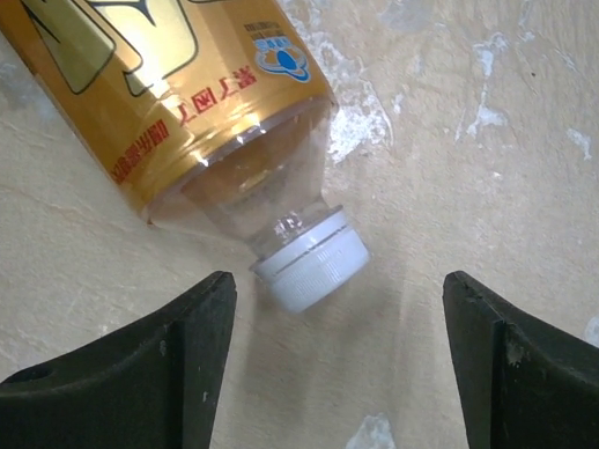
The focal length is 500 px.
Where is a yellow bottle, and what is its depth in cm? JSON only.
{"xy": [148, 30], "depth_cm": 11.1}
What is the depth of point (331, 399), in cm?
17.3
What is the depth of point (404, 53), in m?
0.185
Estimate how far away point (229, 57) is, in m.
0.114
